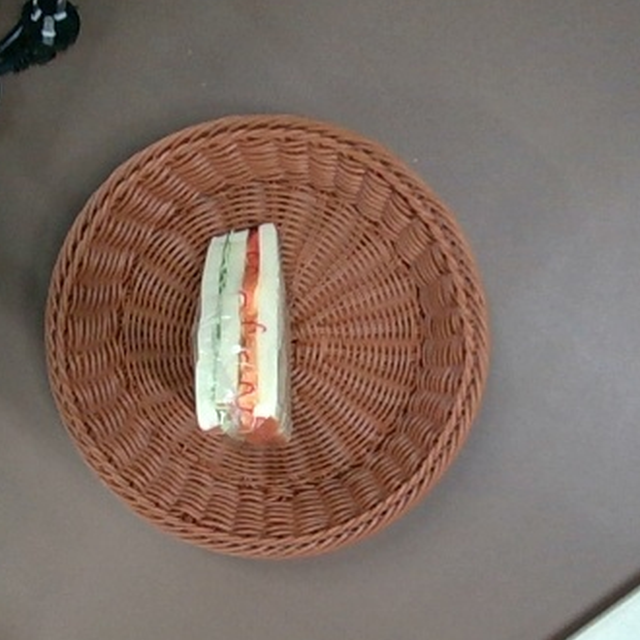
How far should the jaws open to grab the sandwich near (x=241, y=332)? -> That'd be about 5.6 cm.
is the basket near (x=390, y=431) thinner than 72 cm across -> yep
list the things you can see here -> a wicker basket, a wrapped sandwich, part of a black object
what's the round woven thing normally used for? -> it's normally used for holding or serving things like bread, fruit or snacks.
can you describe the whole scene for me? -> a round reddish-brown wicker basket sits on a plain grey-brown surface, with a sandwich in clear wrapping lying inside it. a bit of something black pokes in at the top left corner, and there's a pale edge at the bottom right.
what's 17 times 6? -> 102
